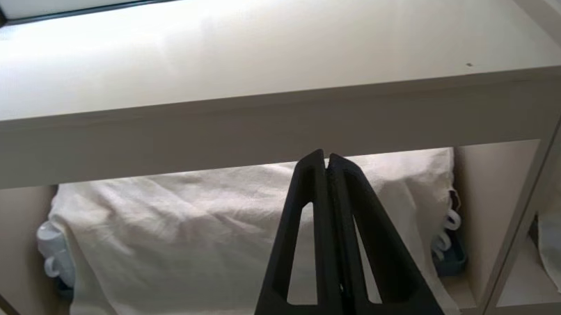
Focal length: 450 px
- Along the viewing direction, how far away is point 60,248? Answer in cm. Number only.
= 80.0
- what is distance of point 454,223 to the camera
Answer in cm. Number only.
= 79.3
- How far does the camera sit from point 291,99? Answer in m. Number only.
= 0.480
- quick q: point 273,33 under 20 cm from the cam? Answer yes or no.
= no
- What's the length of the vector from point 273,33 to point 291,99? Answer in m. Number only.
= 0.141
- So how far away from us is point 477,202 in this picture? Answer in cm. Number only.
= 75.0
